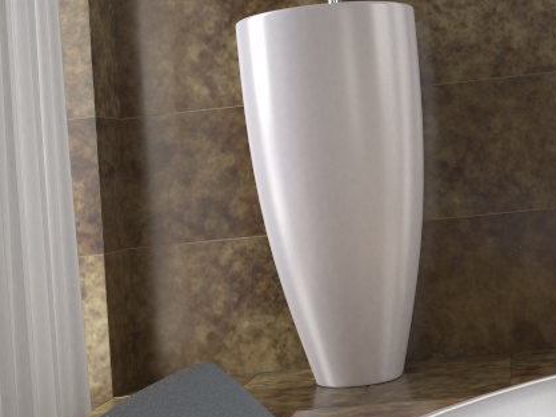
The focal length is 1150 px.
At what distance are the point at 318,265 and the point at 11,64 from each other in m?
0.85

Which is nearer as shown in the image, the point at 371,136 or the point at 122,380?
the point at 371,136

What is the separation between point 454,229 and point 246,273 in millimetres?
576

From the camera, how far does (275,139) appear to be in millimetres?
2776

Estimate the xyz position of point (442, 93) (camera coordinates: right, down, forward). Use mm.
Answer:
(442, -306, 3091)

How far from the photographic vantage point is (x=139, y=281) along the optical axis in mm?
3276

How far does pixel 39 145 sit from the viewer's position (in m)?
2.58

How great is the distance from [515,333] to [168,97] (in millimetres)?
1131

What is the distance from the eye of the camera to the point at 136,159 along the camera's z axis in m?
3.27

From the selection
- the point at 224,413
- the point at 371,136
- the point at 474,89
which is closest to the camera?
the point at 224,413

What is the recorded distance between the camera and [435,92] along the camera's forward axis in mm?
3095

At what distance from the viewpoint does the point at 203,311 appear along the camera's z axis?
3243 mm

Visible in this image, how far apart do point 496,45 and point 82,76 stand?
3.64 ft

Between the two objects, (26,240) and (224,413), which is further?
(26,240)

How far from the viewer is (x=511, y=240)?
3071 mm

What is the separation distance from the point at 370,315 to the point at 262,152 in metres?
0.46

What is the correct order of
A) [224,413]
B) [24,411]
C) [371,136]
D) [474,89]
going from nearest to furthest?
[224,413]
[24,411]
[371,136]
[474,89]

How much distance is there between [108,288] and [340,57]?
0.89 metres

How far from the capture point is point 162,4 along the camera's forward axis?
3236mm

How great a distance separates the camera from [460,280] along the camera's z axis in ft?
10.2

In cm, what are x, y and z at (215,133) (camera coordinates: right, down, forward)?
(-17, -21, 322)

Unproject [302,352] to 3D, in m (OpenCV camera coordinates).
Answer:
(0.07, 0.37, 3.19)
